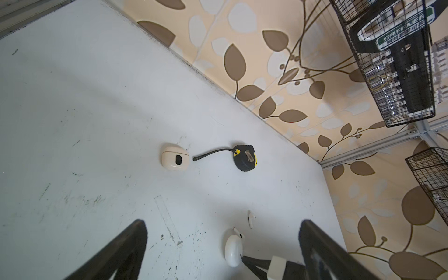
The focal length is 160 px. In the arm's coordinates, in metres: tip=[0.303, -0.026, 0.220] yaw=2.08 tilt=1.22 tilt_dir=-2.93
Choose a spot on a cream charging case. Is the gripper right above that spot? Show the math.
Cream charging case: pixel (175, 161)
Spot straight below the gripper: (130, 252)
Offset right in the image ~ 0.029 m
Offset up in the image ~ 0.135 m
Image right, in the arm's axes = (cos(yaw), sin(yaw)) = (cos(2.08), sin(2.08)) = (-0.487, 0.873)
Image up, in the arm's axes = (-sin(yaw), cos(yaw)) = (-0.873, -0.487)
Move = offset right * image right + offset up * image up = 0.029 * (-0.487, 0.873) + 0.135 * (-0.873, -0.487) = (-0.132, -0.040) m
Target = tip + move = (0.303, -0.026) + (-0.132, -0.040) = (0.171, -0.066) m
Distance to move = sqrt((-0.132)**2 + (-0.040)**2) = 0.138 m
Lined up (within 0.02 m)? 0.138 >= 0.02, so no
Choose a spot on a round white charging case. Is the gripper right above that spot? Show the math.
Round white charging case: pixel (233, 247)
Spot straight below the gripper: (130, 252)
Offset right in the image ~ 0.183 m
Offset up in the image ~ 0.012 m
Image right, in the arm's axes = (cos(yaw), sin(yaw)) = (cos(2.08), sin(2.08)) = (-0.487, 0.873)
Image up, in the arm's axes = (-sin(yaw), cos(yaw)) = (-0.873, -0.487)
Move = offset right * image right + offset up * image up = 0.183 * (-0.487, 0.873) + 0.012 * (-0.873, -0.487) = (-0.100, 0.154) m
Target = tip + move = (0.303, -0.026) + (-0.100, 0.154) = (0.203, 0.128) m
Distance to move = sqrt((-0.100)**2 + 0.154**2) = 0.184 m
Lined up (within 0.02 m)? 0.184 >= 0.02, so no
